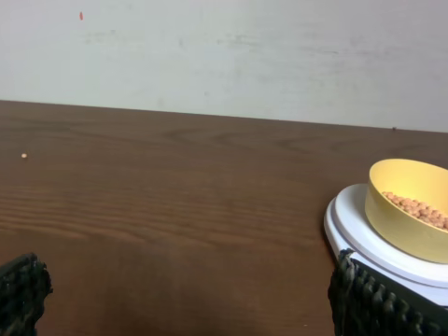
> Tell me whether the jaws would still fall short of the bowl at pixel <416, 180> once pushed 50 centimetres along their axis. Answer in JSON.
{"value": false}
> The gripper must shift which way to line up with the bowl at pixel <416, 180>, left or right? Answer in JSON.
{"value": "right"}
